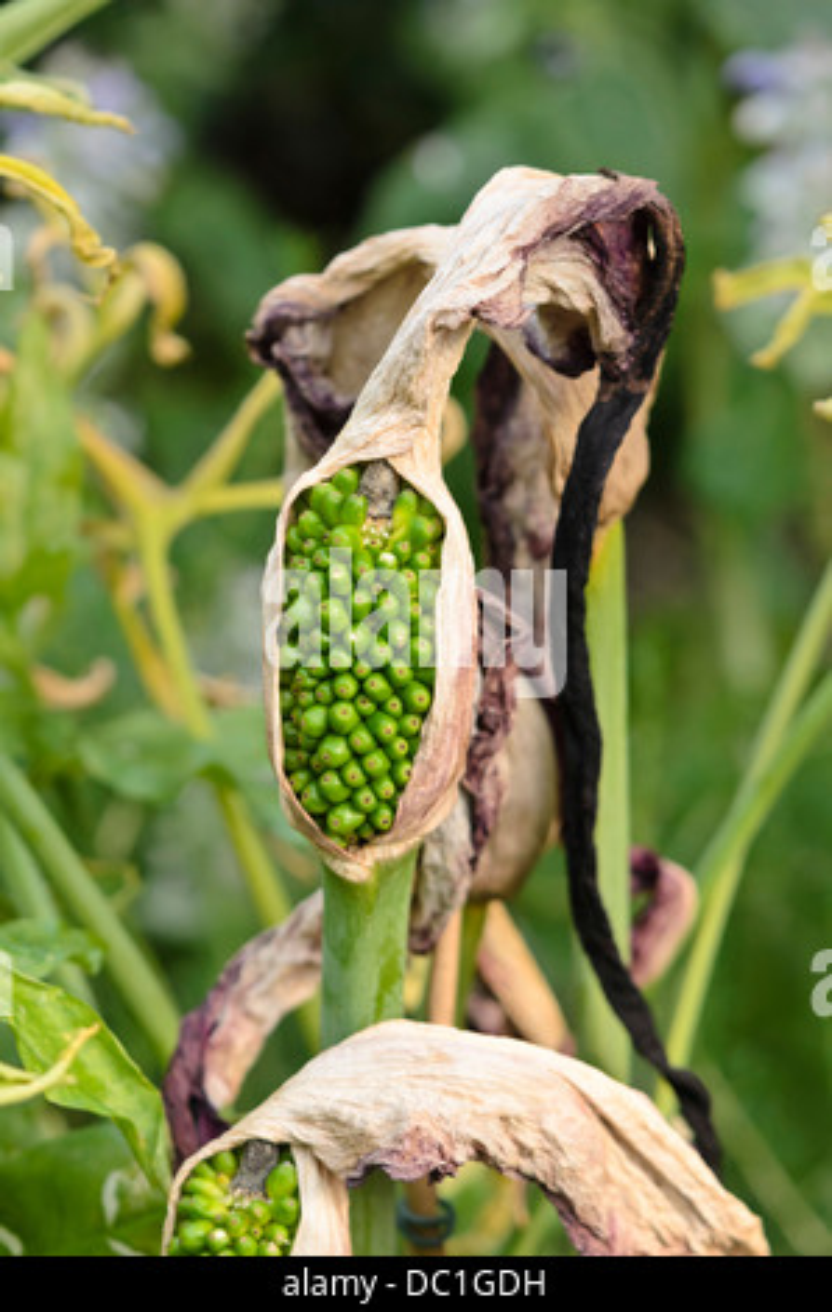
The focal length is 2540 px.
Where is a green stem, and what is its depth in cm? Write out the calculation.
Pixel: (610, 791)
Edge pixels: (610, 1070), (621, 523)
Size in the image = sqrt((621 - 610)^2 + (1070 - 523)^2) = 547 px
Actual size ≈ 13.2 cm
Distance = focal length * actual size / size in the image = 2540 * 13.2 / 547 = 61.3 cm
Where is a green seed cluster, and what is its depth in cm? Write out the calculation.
Pixel: (358, 651)
Edge pixels: (347, 844), (358, 470)
Size in the image = sqrt((358 - 347)^2 + (844 - 470)^2) = 374 px
Actual size ≈ 7.7 cm
Distance = focal length * actual size / size in the image = 2540 * 7.7 / 374 = 52.3 cm
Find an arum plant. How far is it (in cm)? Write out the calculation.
Pixel: (397, 489)
Edge pixels: (364, 1243), (506, 171)
Size in the image = sqrt((506 - 364)^2 + (1243 - 171)^2) = 1081 px
Actual size ≈ 22.7 cm
Distance = focal length * actual size / size in the image = 2540 * 22.7 / 1081 = 53.3 cm
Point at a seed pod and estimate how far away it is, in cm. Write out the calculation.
Pixel: (369, 646)
Edge pixels: (358, 875), (403, 328)
Size in the image = sqrt((403 - 358)^2 + (875 - 328)^2) = 549 px
Actual size ≈ 11.3 cm
Distance = focal length * actual size / size in the image = 2540 * 11.3 / 549 = 52.3 cm
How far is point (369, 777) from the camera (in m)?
0.527
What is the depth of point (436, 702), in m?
0.519
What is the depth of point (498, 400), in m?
0.623
